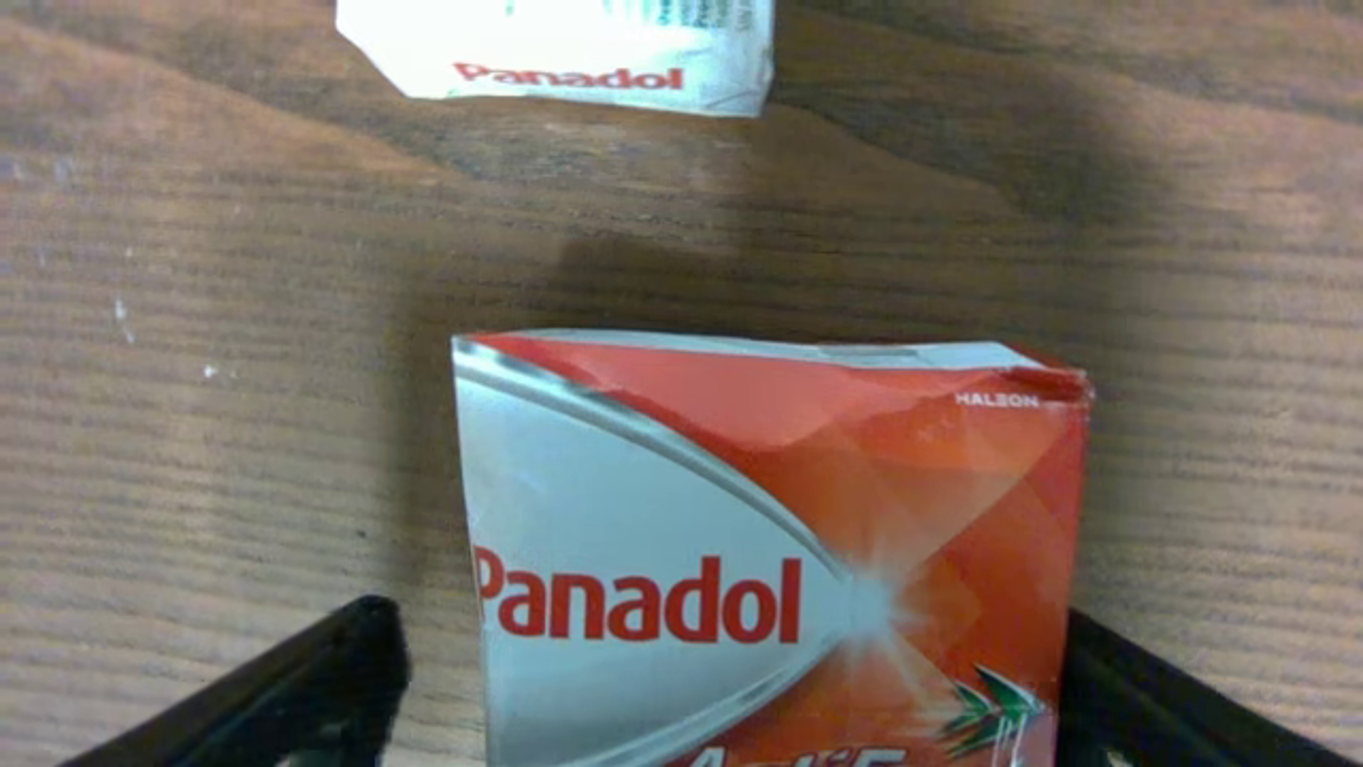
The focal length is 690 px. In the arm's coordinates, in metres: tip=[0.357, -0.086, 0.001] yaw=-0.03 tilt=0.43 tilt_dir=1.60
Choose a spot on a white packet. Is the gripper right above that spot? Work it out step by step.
White packet: pixel (565, 50)
Spot straight below the gripper: (679, 629)
Error right in the picture ≈ -0.013 m
Error up in the picture ≈ 0.073 m
Picture right, in the arm's axes = (cos(yaw), sin(yaw)) = (cos(-0.03), sin(-0.03)) = (1.000, -0.030)
Picture up, in the arm's axes = (-sin(yaw), cos(yaw)) = (0.030, 1.000)
Move = error right × picture right + error up × picture up = -0.013 × (1.000, -0.030) + 0.073 × (0.030, 1.000) = (-0.011, 0.073) m
Goal = tip + move = (0.357, -0.086) + (-0.011, 0.073) = (0.346, -0.013) m
Distance to move = √((-0.011)² + 0.073²) = 0.074 m
Lined up (within 0.02 m)? 0.074 ≥ 0.02, so no
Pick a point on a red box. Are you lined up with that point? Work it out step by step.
Red box: pixel (767, 557)
Spot straight below the gripper: (679, 629)
Error right in the picture ≈ 0.010 m
Error up in the picture ≈ 0.016 m
Picture right, in the arm's axes = (cos(yaw), sin(yaw)) = (cos(-0.03), sin(-0.03)) = (1.000, -0.030)
Picture up, in the arm's axes = (-sin(yaw), cos(yaw)) = (0.030, 1.000)
Move = error right × picture right + error up × picture up = 0.010 × (1.000, -0.030) + 0.016 × (0.030, 1.000) = (0.010, 0.016) m
Goal = tip + move = (0.357, -0.086) + (0.010, 0.016) = (0.367, -0.070) m
Distance to move = √(0.010² + 0.016²) = 0.019 m
Lined up (within 0.02 m)? 0.019 < 0.02, so yes
